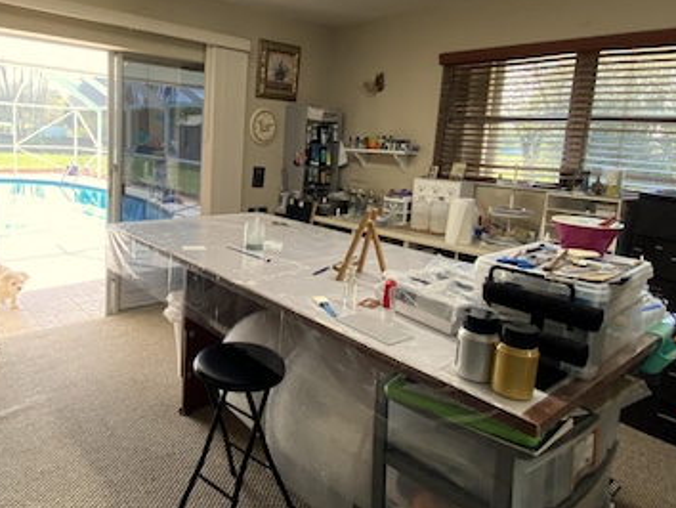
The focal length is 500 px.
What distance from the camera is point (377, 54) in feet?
14.2

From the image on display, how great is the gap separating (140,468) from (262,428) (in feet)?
1.98

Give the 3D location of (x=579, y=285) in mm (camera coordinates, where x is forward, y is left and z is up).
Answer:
(1332, -542, -62)

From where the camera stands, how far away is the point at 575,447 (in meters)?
1.44

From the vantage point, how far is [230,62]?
378 cm

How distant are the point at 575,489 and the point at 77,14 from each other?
3328mm

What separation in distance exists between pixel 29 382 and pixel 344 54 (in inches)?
146

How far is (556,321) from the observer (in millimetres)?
1342

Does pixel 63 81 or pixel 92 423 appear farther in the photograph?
pixel 63 81

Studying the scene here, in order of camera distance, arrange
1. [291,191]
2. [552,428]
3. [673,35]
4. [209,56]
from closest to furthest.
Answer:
[552,428] < [673,35] < [209,56] < [291,191]

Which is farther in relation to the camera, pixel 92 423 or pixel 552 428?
pixel 92 423

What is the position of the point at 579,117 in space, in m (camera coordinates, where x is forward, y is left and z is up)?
(3.48, -1.47, 0.90)

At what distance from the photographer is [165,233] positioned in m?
2.57

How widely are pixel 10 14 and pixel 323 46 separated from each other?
2745 millimetres

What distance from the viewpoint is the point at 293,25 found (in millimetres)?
4245

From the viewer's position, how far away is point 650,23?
10.4 feet

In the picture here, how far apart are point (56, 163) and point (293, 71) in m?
5.07

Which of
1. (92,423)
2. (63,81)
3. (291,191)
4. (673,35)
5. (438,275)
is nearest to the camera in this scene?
(438,275)

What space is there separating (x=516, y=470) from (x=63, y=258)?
16.9 feet

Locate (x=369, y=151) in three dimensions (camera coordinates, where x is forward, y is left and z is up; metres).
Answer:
(4.37, -0.22, 0.90)

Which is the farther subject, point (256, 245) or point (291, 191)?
point (291, 191)

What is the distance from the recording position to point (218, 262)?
82.0 inches

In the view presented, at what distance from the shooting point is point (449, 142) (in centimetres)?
402
